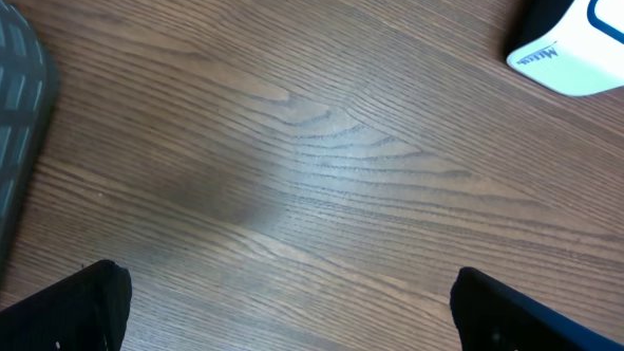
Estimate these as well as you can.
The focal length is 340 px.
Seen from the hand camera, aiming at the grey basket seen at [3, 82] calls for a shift up.
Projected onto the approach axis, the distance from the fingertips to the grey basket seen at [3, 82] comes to 4.5 inches.
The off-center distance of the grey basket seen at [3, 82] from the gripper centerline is 6.1 inches to the left.
